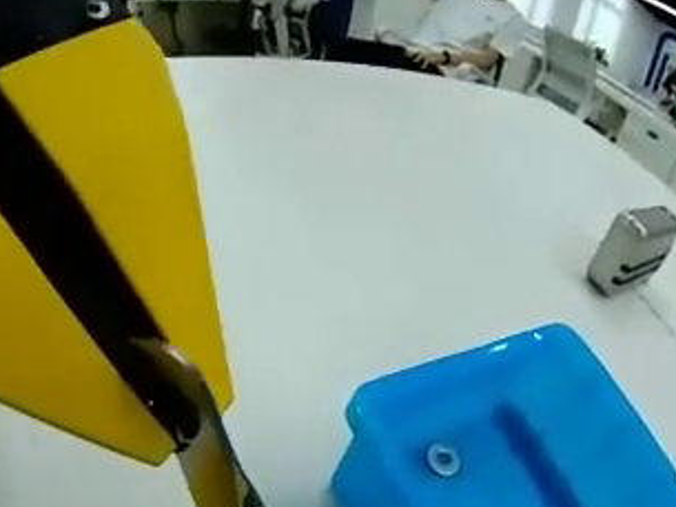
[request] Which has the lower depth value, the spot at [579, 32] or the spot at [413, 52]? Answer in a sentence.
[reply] Between the spot at [579, 32] and the spot at [413, 52], the one that comes first in depth is the spot at [413, 52].
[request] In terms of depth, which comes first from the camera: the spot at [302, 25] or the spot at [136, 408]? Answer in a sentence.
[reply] Weighing the spot at [302, 25] against the spot at [136, 408] for camera distance, the nearer is the spot at [136, 408].
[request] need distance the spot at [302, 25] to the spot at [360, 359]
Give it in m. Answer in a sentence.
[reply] distance from the spot at [302, 25] to the spot at [360, 359] is roughly 2.1 metres
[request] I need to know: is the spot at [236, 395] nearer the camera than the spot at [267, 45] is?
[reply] yes
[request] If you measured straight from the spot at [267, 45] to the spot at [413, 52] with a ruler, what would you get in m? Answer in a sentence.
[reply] The direct distance between the spot at [267, 45] and the spot at [413, 52] works out to 0.7 metres.
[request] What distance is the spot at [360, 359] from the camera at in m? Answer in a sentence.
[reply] The range from the camera to the spot at [360, 359] is 0.2 metres.
